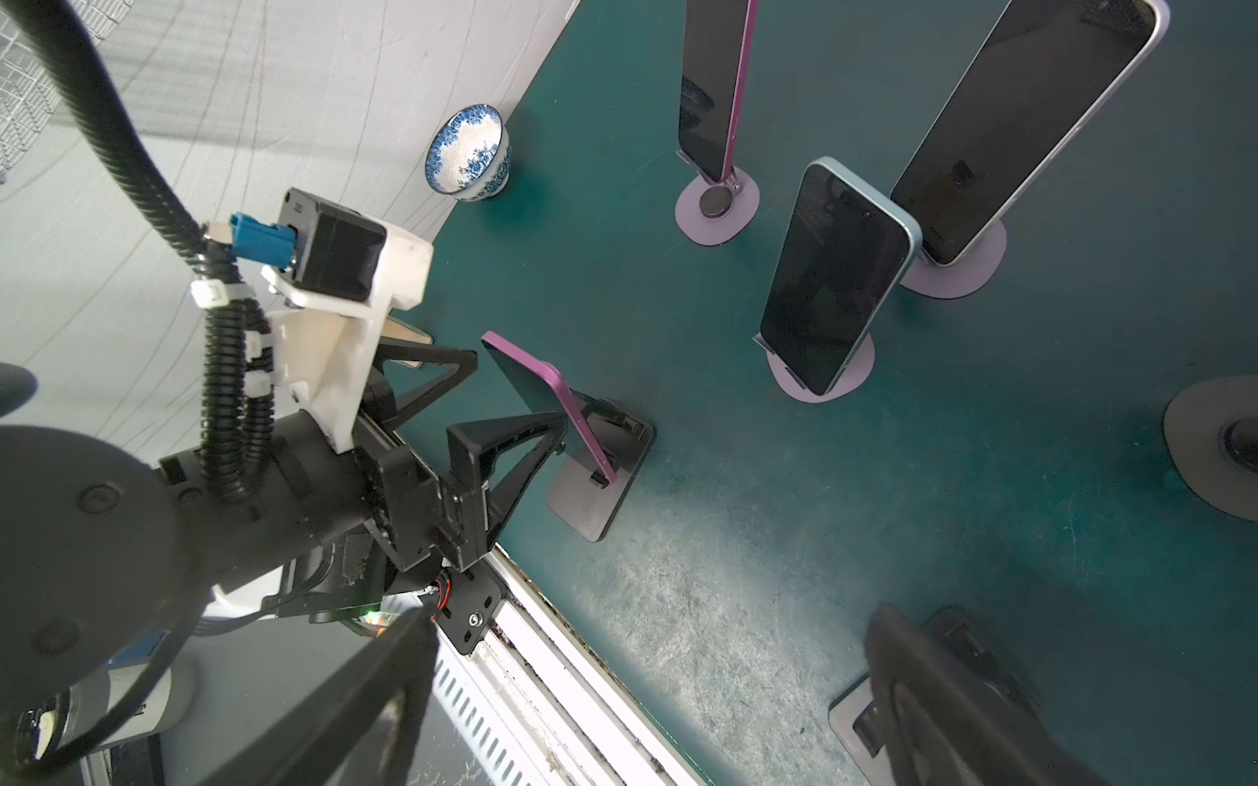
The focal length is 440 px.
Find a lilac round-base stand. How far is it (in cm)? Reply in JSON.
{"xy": [941, 282], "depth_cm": 35.9}
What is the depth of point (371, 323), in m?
0.18
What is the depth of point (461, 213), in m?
0.61
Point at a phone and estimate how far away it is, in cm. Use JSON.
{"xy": [1059, 53], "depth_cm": 22.3}
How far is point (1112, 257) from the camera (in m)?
0.32
